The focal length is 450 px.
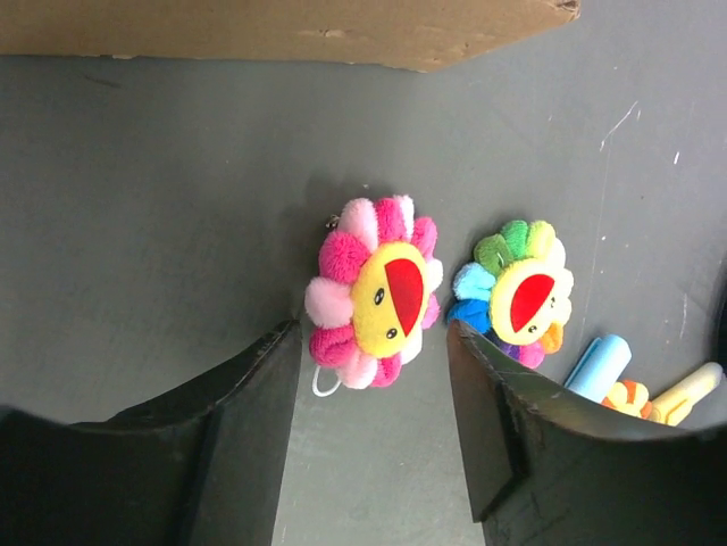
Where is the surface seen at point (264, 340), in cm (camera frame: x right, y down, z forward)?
(-2.9, 1.8, 12.2)

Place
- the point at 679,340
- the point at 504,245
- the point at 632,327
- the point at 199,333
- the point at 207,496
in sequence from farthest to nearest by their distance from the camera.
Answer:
the point at 679,340
the point at 632,327
the point at 504,245
the point at 199,333
the point at 207,496

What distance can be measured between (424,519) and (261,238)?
164mm

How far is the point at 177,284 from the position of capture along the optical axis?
12.8 cm

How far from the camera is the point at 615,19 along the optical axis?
0.725ft

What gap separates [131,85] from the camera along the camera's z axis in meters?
0.111

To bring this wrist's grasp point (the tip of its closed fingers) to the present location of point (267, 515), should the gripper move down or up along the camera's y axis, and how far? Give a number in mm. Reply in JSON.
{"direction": "down", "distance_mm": 40}

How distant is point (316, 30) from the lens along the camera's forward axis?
0.349 feet

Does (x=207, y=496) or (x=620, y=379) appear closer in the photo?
(x=207, y=496)

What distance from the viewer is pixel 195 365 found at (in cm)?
13.6

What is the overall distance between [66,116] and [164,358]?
2.70 inches

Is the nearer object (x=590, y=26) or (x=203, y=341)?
(x=203, y=341)

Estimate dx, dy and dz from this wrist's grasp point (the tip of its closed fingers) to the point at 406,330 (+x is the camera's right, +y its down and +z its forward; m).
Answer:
(0.012, 0.001, 0.007)

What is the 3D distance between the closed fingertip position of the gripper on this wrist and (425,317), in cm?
2.9

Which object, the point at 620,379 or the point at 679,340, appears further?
the point at 679,340

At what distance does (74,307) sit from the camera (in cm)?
11.4

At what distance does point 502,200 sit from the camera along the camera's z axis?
20.0 centimetres

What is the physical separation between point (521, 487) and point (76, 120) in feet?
0.411

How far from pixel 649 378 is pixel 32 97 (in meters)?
0.397

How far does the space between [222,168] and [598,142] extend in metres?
0.200

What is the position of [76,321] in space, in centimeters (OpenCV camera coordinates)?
(-7.7, 1.2, 11.5)

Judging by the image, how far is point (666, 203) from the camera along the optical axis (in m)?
0.295

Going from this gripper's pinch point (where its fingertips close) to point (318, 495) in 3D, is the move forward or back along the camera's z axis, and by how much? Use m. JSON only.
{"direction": "forward", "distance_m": 0.025}

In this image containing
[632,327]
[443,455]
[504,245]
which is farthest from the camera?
[632,327]

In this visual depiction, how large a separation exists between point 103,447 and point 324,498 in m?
0.151

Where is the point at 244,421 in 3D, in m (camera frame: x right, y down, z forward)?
(-0.025, 0.030, 0.089)

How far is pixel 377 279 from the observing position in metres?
0.141
